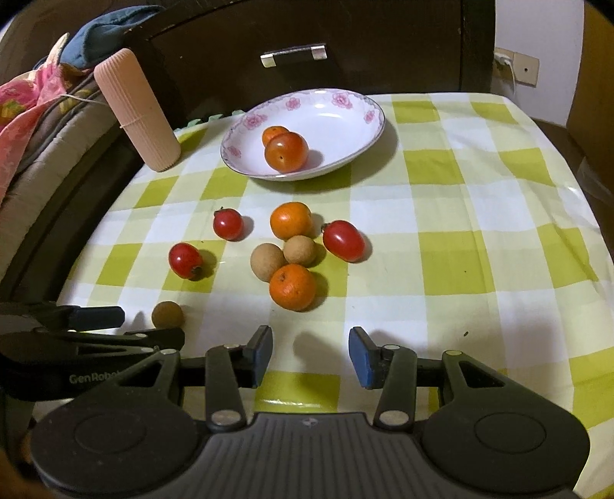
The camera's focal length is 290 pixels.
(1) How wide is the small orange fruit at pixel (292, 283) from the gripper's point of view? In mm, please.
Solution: 32 mm.
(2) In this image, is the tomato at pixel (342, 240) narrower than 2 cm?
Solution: Nope.
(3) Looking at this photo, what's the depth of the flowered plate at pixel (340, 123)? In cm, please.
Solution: 31.6 cm.
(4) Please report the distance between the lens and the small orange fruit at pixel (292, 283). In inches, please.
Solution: 7.5 in.
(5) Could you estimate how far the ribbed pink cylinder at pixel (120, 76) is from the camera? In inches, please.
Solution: 9.0 in.
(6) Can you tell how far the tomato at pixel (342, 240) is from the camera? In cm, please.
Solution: 21.0 cm.
